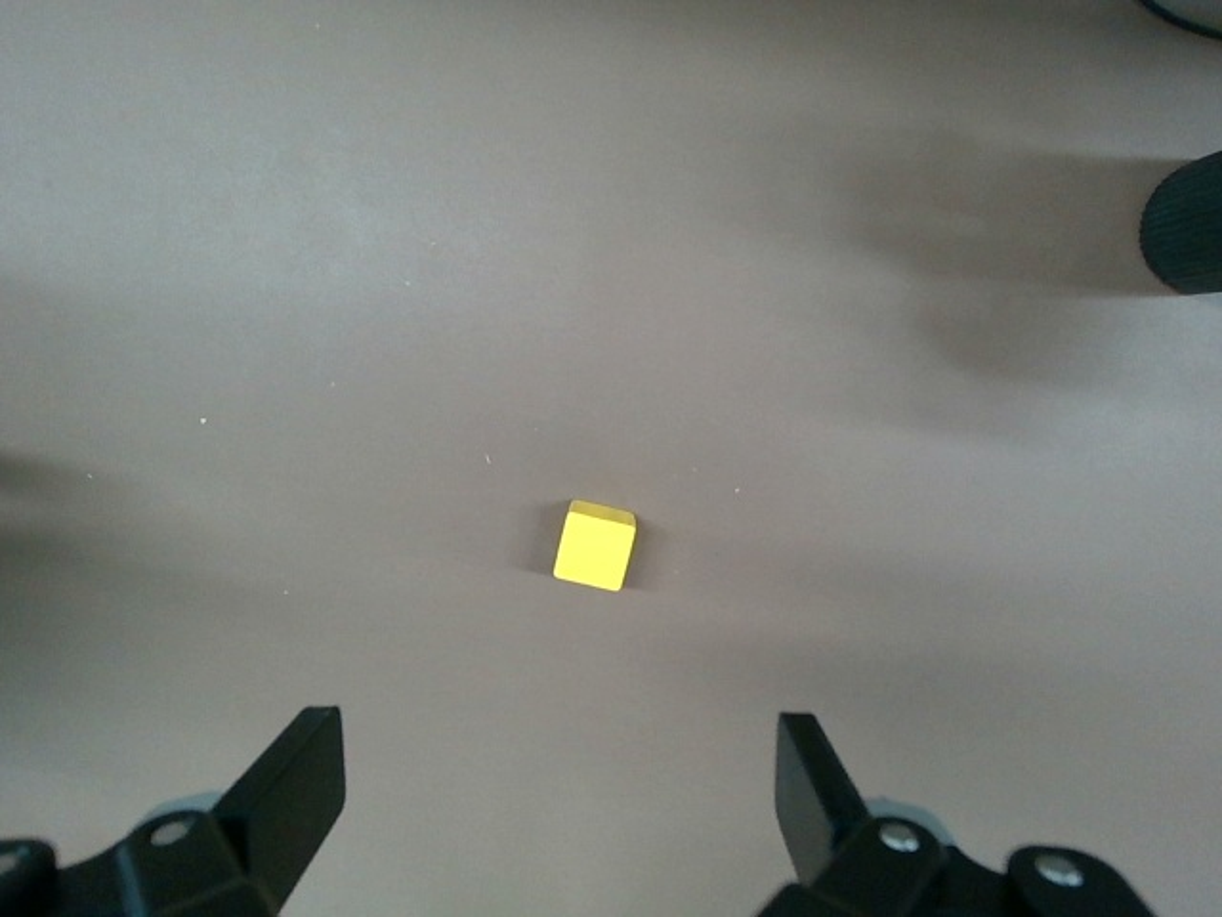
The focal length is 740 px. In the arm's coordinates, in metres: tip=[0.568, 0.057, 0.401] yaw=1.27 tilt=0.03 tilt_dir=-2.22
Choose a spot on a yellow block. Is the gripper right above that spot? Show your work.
Yellow block: pixel (592, 547)
Going straight down, the gripper lands at: (609, 482)
Error right in the image ≈ -0.011 m
Error up in the image ≈ -0.041 m
Image right, in the arm's axes = (cos(yaw), sin(yaw)) = (cos(1.27), sin(1.27)) = (0.296, 0.955)
Image up, in the arm's axes = (-sin(yaw), cos(yaw)) = (-0.955, 0.296)
Move = error right × image right + error up × image up = -0.011 × (0.296, 0.955) + (-0.041) × (-0.955, 0.296) = (0.036, -0.023) m
Goal = tip + move = (0.568, 0.057) + (0.036, -0.023) = (0.604, 0.034) m
Distance to move = √(0.036² + (-0.023)²) = 0.043 m
Lined up (within 0.02 m)? 0.043 ≥ 0.02, so no
